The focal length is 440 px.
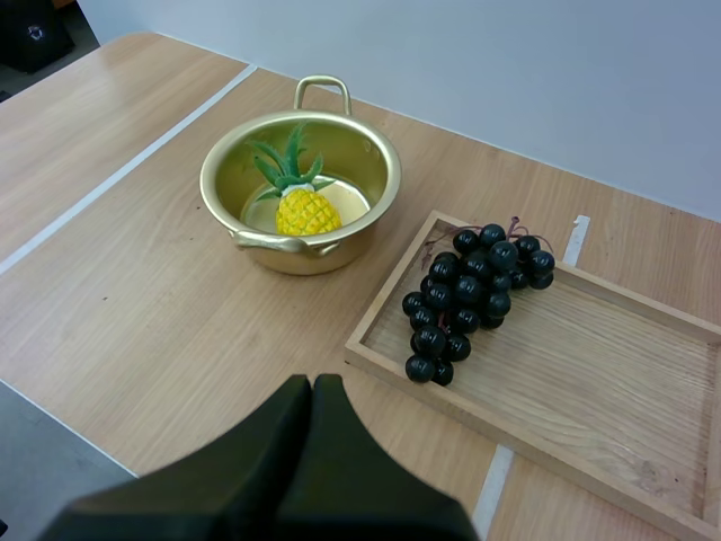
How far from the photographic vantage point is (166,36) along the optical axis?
2.065 feet

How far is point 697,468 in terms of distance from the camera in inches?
11.42

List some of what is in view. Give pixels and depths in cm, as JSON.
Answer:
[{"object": "pineapple", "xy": [300, 209], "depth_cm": 35.2}, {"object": "open pot", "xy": [328, 255], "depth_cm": 35.4}]

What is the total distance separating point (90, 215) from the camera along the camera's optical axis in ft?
1.401

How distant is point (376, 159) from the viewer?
0.396 meters

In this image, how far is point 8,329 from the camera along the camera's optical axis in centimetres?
35.4

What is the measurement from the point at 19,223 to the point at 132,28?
40.0cm

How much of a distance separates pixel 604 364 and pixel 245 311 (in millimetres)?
289

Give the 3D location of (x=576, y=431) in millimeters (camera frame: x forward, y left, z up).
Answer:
(304, -149, -110)

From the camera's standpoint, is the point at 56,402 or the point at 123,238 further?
the point at 123,238

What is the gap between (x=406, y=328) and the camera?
35.0 centimetres

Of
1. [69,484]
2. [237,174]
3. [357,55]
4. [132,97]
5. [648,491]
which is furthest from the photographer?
[69,484]

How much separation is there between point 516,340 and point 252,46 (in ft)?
1.614

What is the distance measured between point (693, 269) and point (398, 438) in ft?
1.036

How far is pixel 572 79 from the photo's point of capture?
1.321 ft

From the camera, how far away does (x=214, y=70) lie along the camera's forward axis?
1.898 ft

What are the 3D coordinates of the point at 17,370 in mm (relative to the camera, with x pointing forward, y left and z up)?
(334, 267, -74)

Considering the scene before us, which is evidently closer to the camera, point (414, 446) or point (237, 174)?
point (414, 446)
